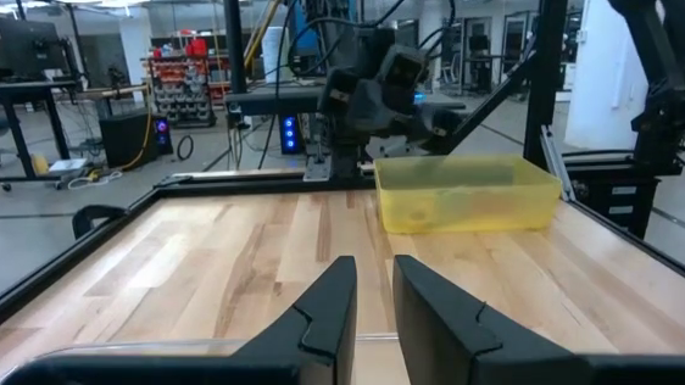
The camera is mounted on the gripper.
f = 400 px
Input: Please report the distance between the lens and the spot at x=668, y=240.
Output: 92.8 inches
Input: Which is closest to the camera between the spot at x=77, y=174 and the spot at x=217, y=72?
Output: the spot at x=77, y=174
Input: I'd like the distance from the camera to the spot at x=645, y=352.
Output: 12.7 inches
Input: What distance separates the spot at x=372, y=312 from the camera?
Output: 15.5 inches
